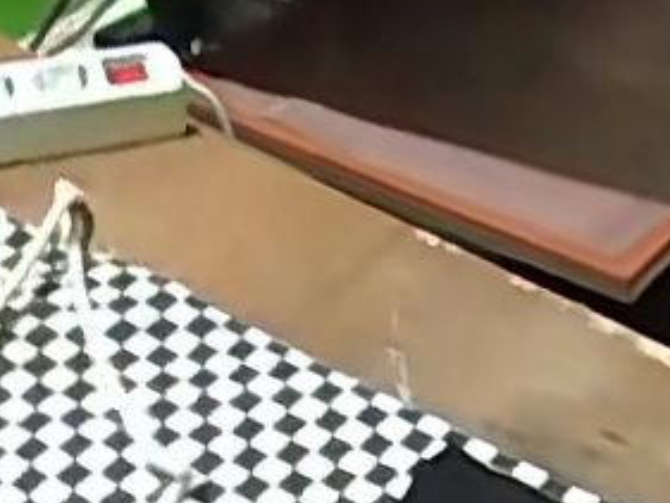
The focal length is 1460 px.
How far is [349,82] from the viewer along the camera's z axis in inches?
59.86

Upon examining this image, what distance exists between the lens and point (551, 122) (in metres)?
1.31

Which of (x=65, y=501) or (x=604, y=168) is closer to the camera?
(x=65, y=501)

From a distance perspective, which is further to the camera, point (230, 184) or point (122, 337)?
point (230, 184)

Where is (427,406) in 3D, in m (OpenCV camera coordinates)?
(0.046, 0.076, 0.722)

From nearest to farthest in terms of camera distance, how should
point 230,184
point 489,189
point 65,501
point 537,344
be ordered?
point 65,501 < point 537,344 < point 230,184 < point 489,189

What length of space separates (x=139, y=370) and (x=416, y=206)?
327 millimetres

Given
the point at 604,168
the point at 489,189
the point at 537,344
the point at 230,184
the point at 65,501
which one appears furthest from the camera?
the point at 604,168

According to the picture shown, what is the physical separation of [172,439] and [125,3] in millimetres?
926

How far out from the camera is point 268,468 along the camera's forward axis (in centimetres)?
68.7

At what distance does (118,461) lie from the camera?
0.69m

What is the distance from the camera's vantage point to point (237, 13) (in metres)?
1.54

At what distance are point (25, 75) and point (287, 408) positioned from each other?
323mm

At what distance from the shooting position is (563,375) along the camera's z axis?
723 mm

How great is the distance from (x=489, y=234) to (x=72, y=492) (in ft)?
1.36

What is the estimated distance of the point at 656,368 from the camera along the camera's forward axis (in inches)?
28.93

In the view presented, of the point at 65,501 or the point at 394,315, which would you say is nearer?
the point at 65,501

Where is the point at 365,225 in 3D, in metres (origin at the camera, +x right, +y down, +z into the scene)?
(0.018, -0.015, 0.847)

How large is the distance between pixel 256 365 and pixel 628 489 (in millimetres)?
198

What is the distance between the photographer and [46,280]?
799mm

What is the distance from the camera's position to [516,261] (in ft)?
3.27

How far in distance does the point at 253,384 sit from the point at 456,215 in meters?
0.33

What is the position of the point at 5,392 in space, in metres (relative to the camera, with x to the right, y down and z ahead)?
(-0.162, 0.069, 0.735)
